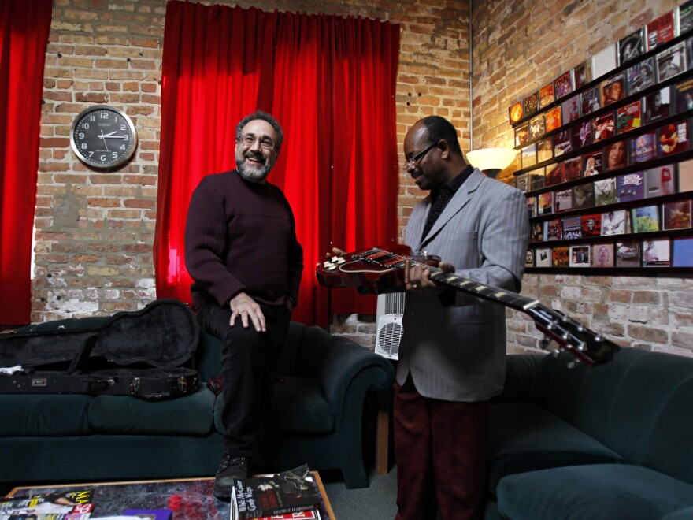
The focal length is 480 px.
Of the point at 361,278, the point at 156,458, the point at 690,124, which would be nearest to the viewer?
the point at 361,278

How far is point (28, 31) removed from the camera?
3082mm

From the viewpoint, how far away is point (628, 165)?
2.12 m

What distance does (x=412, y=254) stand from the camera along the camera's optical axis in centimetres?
158

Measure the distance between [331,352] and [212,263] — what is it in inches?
41.1

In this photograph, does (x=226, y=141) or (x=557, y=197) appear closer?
(x=557, y=197)

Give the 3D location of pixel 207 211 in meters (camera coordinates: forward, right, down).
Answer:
(1.96, -0.57, -0.20)

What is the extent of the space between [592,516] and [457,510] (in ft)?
1.31

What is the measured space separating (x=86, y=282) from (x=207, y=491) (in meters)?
2.17

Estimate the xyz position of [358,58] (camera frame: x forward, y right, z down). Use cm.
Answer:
(341, 9, -144)

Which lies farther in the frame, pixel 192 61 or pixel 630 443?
pixel 192 61

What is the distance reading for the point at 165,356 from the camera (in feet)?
8.80

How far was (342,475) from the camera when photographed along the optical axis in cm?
232

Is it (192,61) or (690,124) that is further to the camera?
(192,61)

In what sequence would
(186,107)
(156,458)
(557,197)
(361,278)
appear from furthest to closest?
(186,107) → (557,197) → (156,458) → (361,278)

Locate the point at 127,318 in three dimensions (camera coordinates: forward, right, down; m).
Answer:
(2.73, -1.26, 0.34)

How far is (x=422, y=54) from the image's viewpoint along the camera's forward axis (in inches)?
141

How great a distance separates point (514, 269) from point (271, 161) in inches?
49.1

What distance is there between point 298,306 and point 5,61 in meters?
2.43

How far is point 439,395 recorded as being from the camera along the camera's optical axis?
1.48m

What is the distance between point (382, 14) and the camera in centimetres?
352

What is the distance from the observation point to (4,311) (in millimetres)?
2951

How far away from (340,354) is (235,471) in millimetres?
986
